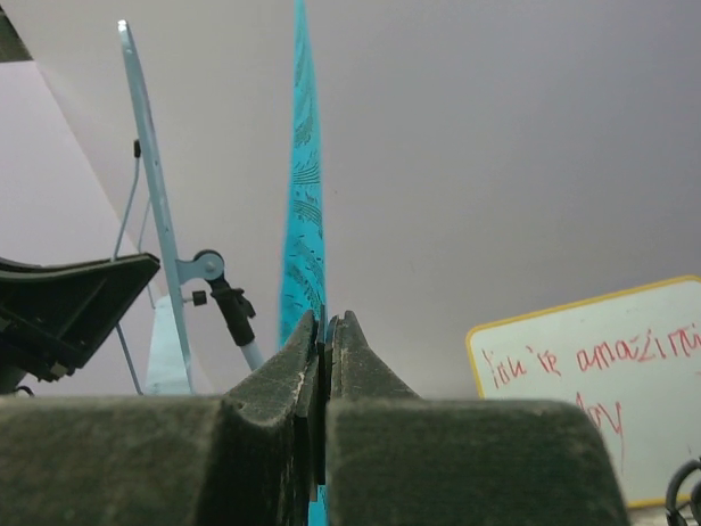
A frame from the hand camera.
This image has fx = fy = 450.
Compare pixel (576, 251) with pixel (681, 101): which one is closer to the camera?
pixel (681, 101)
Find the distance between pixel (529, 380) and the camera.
0.663m
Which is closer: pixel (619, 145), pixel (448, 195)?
pixel (619, 145)
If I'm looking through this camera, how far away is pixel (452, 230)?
0.772m
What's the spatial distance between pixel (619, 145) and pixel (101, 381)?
1.047m
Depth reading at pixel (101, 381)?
0.933m
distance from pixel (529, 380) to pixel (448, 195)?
0.318m
